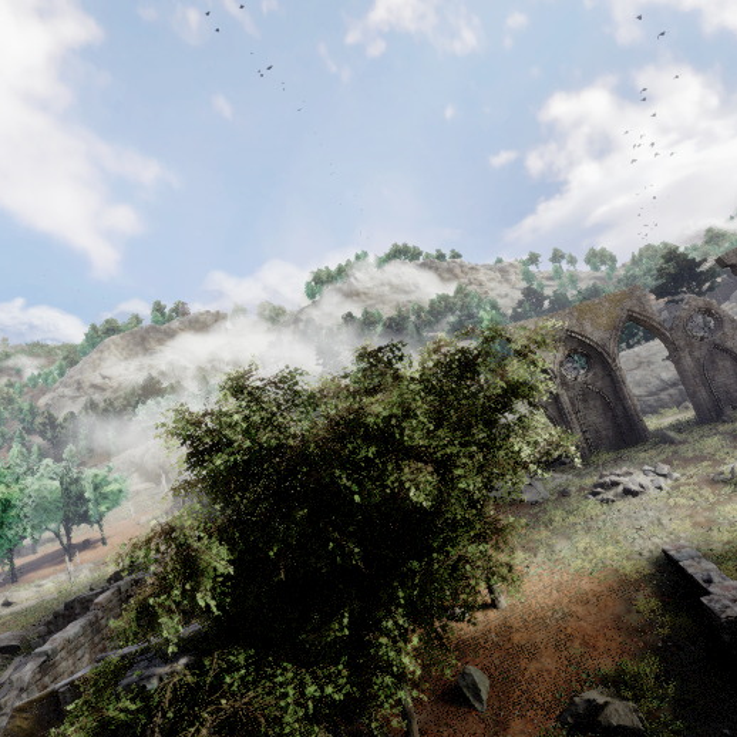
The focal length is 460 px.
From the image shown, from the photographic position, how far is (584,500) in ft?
74.9

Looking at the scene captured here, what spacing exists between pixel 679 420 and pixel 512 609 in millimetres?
25421

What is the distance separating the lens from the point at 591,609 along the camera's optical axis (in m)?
14.7

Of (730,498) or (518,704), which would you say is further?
(730,498)

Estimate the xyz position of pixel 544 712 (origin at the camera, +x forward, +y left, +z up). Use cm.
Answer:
(1164, -440, -858)

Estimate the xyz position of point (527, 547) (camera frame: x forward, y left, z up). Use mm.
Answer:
(19962, -6903, -7726)

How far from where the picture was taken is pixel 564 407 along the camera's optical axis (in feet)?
97.3

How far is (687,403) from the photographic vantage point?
38292 mm

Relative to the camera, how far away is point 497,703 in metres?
12.4

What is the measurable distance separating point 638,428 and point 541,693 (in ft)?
70.4

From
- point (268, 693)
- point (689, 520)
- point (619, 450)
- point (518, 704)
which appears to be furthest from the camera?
point (619, 450)

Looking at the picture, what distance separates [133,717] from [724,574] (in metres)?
16.2

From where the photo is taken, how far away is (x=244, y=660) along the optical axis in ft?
25.9

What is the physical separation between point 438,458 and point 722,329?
98.6 feet

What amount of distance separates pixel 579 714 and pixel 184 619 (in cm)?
1818

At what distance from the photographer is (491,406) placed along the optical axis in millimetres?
10470

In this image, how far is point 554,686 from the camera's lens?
1227 cm

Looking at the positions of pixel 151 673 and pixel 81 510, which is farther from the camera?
pixel 81 510

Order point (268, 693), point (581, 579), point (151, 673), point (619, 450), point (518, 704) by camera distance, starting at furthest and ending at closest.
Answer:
point (619, 450)
point (581, 579)
point (518, 704)
point (151, 673)
point (268, 693)

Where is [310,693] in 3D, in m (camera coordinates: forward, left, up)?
(7.04, 0.86, -4.87)

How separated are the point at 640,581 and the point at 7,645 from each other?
28.7 metres

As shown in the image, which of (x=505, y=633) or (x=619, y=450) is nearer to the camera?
(x=505, y=633)

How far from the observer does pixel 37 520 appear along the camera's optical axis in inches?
2105
